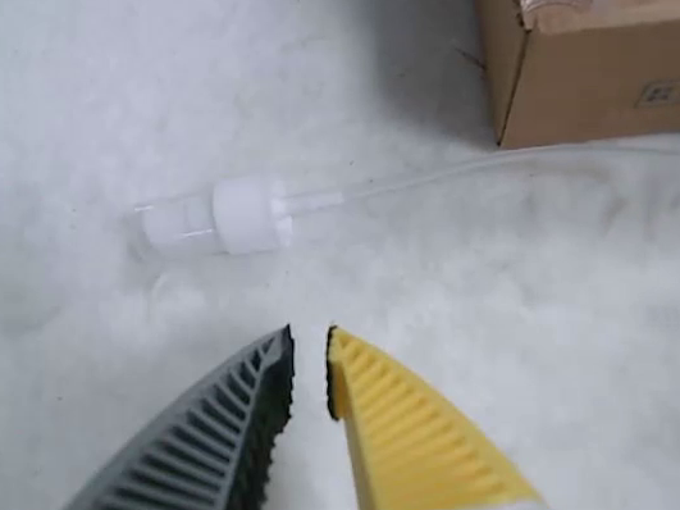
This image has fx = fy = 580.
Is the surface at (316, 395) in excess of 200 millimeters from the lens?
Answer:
Nope.
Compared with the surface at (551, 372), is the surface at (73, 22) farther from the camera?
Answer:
Yep.
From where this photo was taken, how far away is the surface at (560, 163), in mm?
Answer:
171
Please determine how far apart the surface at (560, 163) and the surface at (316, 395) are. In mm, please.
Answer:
97
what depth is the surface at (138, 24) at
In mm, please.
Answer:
207
